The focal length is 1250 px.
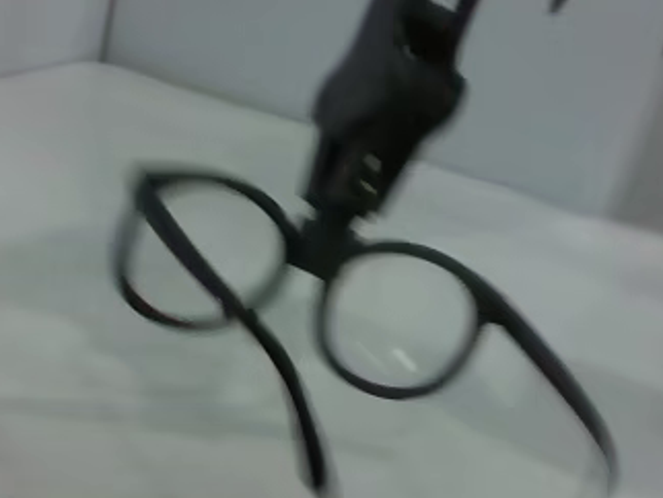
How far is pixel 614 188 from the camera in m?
0.858

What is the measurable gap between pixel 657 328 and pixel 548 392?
0.136 m

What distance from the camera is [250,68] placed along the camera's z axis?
0.907 metres

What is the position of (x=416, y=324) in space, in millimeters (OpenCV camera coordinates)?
(40, 35, 594)

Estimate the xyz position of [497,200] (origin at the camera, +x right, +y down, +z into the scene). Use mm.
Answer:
(107, -31, 832)

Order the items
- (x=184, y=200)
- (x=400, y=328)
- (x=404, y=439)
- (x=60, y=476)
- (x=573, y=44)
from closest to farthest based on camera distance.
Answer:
(x=60, y=476) → (x=404, y=439) → (x=400, y=328) → (x=184, y=200) → (x=573, y=44)

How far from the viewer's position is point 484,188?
854mm

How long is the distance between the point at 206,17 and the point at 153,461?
1.803ft

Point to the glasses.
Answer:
(400, 328)

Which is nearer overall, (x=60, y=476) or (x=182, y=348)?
(x=60, y=476)

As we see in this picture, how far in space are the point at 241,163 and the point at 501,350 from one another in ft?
0.821

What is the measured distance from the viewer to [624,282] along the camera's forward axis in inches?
28.70

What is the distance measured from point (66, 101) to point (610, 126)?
354mm

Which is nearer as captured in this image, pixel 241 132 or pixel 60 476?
pixel 60 476

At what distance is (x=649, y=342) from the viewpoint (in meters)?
0.645

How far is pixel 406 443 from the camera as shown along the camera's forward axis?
0.475 meters

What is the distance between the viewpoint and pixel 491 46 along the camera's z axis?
2.805 ft

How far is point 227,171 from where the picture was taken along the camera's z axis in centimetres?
75.2
